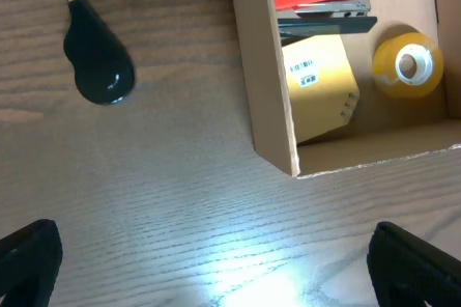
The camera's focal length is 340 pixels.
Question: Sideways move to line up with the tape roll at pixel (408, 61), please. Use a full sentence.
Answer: The horizontal offset in the image from the tool tip to the tape roll at pixel (408, 61) is 17.2 centimeters to the right.

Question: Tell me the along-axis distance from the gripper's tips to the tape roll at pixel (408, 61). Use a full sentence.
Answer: The tape roll at pixel (408, 61) lies ahead of the gripper tips, along the gripper axis, by 21.5 centimeters.

